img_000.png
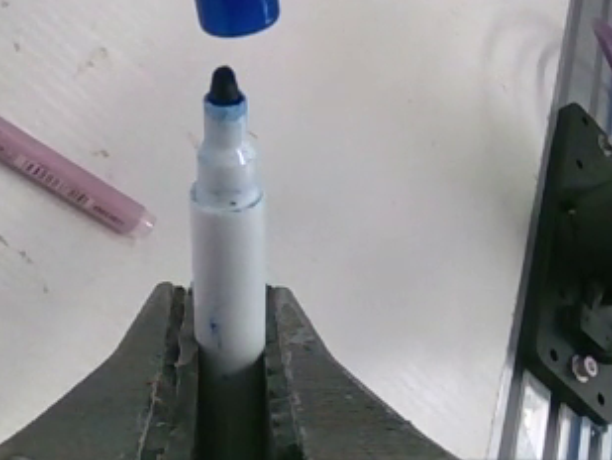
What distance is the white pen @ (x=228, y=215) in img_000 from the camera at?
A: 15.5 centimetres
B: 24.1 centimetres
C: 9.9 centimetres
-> C
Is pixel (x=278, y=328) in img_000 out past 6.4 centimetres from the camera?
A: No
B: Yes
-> B
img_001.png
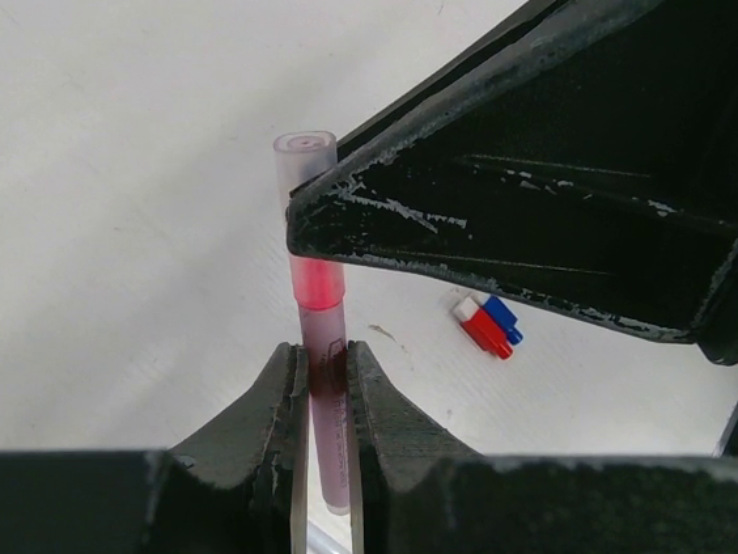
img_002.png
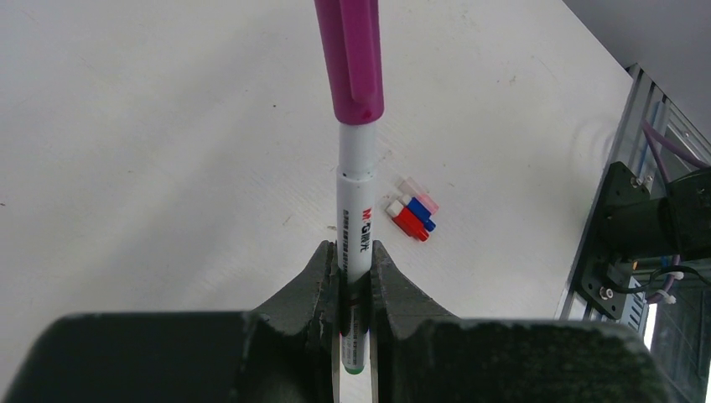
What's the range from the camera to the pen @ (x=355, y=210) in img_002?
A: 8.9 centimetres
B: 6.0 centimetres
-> A
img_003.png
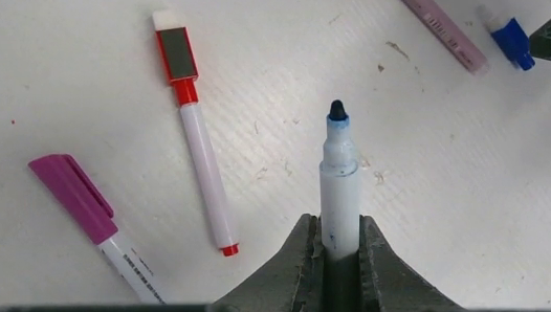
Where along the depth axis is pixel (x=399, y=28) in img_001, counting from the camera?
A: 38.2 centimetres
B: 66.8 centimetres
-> A
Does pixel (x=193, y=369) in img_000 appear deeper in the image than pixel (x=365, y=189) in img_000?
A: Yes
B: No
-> B
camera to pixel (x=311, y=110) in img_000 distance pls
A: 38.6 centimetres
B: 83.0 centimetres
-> A
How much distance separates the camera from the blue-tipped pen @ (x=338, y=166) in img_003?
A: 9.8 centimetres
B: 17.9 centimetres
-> A
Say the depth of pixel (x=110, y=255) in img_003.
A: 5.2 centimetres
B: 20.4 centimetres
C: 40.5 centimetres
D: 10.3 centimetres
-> B
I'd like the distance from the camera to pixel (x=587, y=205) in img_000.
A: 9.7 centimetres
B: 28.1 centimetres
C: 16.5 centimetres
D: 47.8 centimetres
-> D
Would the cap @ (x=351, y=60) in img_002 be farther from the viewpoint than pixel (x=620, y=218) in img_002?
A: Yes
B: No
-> B
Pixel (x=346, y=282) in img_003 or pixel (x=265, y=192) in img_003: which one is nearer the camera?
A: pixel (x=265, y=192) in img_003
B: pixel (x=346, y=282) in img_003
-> B
